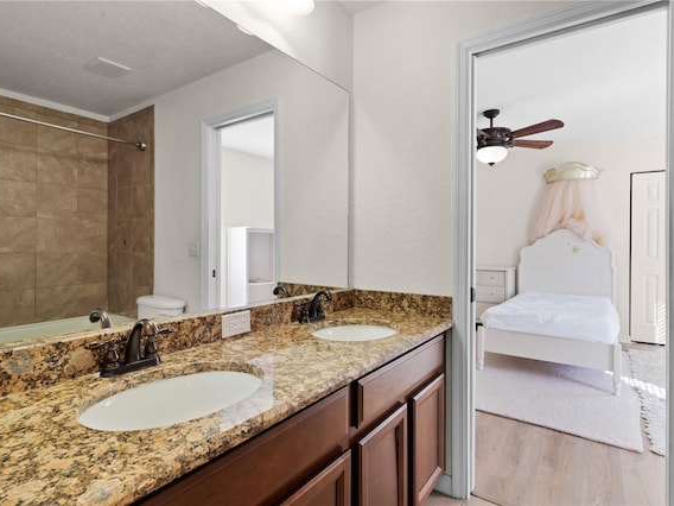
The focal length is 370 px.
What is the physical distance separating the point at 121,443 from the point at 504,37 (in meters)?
2.03

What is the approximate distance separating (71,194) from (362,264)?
1436mm

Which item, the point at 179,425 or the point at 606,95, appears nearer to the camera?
the point at 179,425

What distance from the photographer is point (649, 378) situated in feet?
10.8

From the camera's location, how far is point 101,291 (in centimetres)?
109

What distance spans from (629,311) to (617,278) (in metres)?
0.42

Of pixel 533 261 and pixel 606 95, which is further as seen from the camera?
pixel 533 261

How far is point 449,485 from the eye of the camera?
181cm

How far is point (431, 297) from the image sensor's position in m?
1.88

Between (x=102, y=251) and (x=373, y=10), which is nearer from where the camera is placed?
(x=102, y=251)

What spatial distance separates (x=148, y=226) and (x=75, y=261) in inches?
9.5

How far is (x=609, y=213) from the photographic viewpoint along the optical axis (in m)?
4.60

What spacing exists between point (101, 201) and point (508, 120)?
158 inches

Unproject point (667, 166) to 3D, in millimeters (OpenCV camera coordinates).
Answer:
(1234, -321, 1348)

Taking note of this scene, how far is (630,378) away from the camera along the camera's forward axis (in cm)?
329

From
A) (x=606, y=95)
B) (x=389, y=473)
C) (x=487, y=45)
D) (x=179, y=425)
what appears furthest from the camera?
(x=606, y=95)

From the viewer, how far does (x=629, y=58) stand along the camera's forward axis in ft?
8.46

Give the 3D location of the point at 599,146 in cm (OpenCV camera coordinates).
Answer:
(337, -136, 465)

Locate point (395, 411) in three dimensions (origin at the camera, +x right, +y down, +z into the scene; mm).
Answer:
(217, 583, 1352)

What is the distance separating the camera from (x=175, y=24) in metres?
1.30

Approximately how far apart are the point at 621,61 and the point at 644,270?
9.52ft

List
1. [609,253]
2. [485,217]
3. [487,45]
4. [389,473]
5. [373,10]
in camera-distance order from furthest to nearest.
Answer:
[485,217]
[609,253]
[373,10]
[487,45]
[389,473]

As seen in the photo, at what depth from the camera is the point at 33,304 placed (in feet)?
3.19
